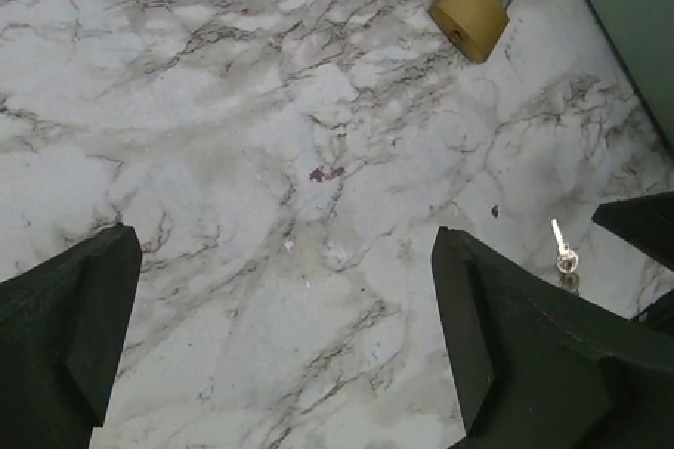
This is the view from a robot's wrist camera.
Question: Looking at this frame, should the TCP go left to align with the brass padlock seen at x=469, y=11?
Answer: no

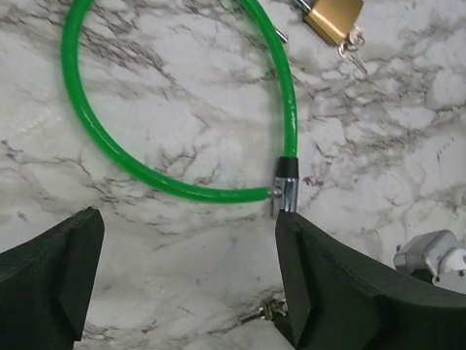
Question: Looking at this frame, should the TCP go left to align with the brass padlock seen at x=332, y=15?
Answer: no

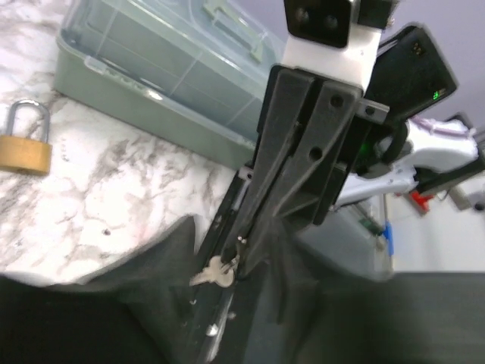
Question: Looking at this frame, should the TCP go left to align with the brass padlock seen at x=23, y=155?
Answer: yes

